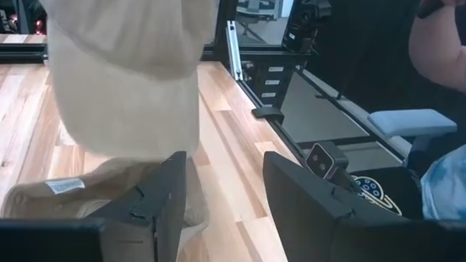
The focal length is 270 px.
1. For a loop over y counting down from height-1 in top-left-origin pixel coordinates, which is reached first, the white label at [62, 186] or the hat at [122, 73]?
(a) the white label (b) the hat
(a)
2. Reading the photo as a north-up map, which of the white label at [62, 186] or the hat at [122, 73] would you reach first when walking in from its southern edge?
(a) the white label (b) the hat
(a)
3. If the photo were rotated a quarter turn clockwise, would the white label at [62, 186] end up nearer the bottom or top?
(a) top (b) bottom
(a)
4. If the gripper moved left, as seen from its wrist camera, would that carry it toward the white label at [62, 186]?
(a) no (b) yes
(b)
